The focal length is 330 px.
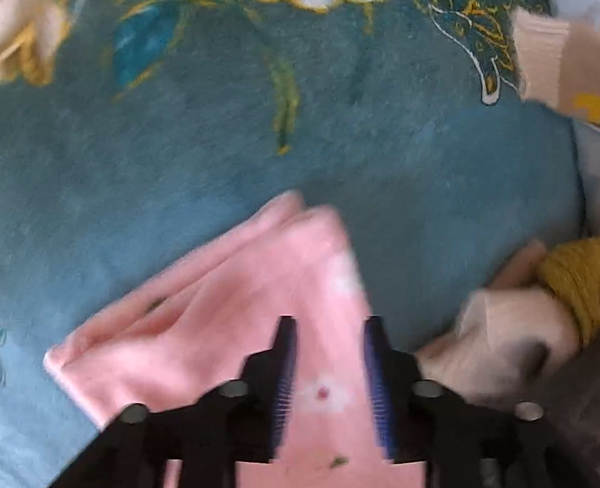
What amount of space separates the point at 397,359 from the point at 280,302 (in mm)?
79

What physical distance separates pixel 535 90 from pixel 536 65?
20 mm

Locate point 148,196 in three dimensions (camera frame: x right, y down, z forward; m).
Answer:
(-0.069, -0.021, 0.138)

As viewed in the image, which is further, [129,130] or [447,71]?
[447,71]

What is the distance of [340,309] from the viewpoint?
16.6 cm

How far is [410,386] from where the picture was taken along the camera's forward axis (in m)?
0.079

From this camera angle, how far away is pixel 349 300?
16.5cm

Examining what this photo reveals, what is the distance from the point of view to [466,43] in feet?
0.541

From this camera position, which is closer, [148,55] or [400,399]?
[400,399]

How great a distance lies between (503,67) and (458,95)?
2.41 inches

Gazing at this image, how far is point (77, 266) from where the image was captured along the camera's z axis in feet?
0.443

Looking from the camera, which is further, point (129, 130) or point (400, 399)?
point (129, 130)

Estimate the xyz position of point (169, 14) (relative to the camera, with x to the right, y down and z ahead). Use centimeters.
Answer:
(-6.4, -10.6, 12.0)

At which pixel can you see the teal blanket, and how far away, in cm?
(212, 128), 13.9 cm

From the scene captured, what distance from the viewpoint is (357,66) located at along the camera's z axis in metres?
0.149

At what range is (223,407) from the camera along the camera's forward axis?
0.072m

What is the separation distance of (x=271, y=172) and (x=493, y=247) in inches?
6.14

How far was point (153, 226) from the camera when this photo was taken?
142 millimetres
